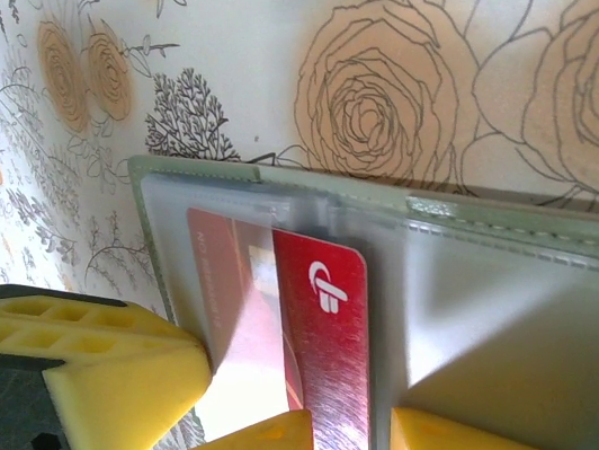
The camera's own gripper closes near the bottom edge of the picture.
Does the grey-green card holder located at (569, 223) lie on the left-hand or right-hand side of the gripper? Right.
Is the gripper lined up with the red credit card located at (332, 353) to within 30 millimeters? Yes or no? Yes.
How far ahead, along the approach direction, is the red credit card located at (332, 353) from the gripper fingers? 0.8 centimeters.
